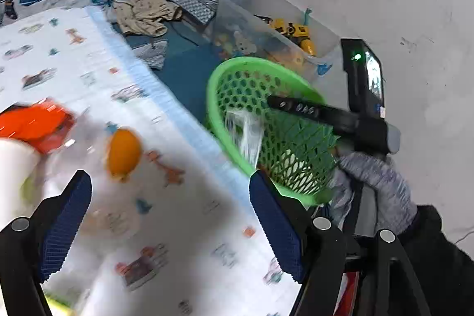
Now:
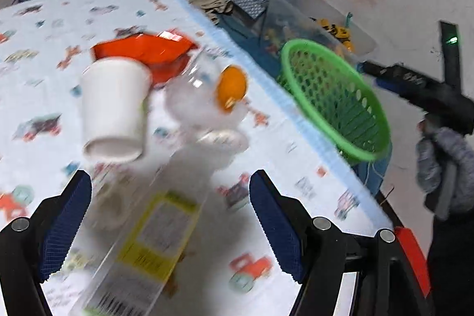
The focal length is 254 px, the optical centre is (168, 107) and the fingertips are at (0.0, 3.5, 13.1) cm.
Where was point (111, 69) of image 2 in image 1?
out of view
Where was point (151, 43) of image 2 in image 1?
[27, 116]
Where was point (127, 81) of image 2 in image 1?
[5, 165]
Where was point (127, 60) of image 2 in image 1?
[5, 140]
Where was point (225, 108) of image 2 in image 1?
[114, 181]
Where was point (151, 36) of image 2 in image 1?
[27, 108]
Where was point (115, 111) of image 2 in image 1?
out of view
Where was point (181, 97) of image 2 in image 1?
[70, 168]
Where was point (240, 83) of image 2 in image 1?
[131, 150]
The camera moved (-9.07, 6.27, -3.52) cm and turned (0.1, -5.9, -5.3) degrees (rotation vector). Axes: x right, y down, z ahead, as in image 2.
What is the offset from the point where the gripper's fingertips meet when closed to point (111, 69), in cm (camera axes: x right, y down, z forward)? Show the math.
Match in image 1: out of view, so can't triangulate
Estimated depth ≈ 23.6 cm
Right of the camera ≈ -5.4 cm
Down from the camera ≈ -3.7 cm
From the fingertips = (right, down, depth) − fingertips = (-5.4, -3.7, 23.6) − (0.0, 3.5, 13.1) = (-5.4, -7.2, 10.5) cm
If I closed now, would that point be between the fingertips? no
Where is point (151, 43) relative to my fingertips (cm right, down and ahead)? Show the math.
Match in image 1: (27, 116)
Lens distortion: too large to triangulate
Estimated depth ≈ 24.6 cm
Right of the camera ≈ -1.7 cm
Down from the camera ≈ -6.4 cm
From the fingertips = (right, down, depth) − fingertips = (-1.7, -6.4, 24.6) − (0.0, 3.5, 13.1) = (-1.7, -9.9, 11.5) cm
If I closed now, would that point be between the fingertips? no
